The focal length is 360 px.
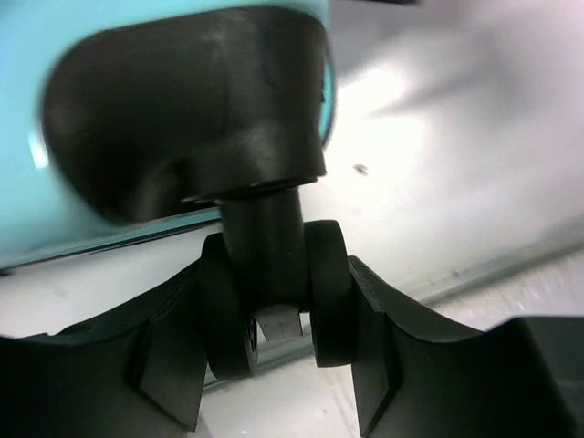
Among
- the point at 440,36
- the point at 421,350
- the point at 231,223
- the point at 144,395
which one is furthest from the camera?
the point at 440,36

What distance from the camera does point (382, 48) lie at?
29.7 centimetres

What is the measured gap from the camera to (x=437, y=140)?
1.002ft

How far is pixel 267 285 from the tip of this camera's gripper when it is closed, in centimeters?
3.9

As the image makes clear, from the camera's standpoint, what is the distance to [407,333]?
67mm

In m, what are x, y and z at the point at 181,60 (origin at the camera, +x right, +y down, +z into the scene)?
(-0.028, -0.042, 0.090)

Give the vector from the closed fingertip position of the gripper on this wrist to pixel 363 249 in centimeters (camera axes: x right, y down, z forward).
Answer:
(7.2, 0.7, 16.7)

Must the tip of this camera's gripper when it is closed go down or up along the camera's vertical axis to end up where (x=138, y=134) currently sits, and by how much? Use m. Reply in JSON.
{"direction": "up", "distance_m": 0.041}

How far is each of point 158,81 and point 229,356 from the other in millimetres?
85

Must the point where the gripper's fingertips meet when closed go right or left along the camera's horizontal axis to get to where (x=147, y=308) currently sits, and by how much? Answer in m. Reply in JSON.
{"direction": "left", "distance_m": 0.030}

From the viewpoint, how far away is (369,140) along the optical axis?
306 mm

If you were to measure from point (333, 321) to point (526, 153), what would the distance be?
29.1cm

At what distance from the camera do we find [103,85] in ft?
0.31

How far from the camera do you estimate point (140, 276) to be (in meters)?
0.32

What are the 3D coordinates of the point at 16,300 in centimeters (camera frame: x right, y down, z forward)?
(-24.9, 7.1, 32.2)

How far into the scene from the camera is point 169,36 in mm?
90

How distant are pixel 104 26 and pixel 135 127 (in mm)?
26

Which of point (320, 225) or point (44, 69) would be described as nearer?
point (44, 69)

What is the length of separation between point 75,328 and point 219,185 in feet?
0.16

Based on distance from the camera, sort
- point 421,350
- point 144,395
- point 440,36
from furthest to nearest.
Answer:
point 440,36
point 144,395
point 421,350

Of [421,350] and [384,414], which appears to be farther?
[384,414]

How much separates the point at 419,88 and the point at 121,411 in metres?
0.31

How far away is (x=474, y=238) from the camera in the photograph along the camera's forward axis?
315mm

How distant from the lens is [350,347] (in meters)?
0.12

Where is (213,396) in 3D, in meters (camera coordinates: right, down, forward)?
(-0.070, 0.161, 0.327)

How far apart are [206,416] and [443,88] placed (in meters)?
0.36

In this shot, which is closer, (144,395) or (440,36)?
(144,395)
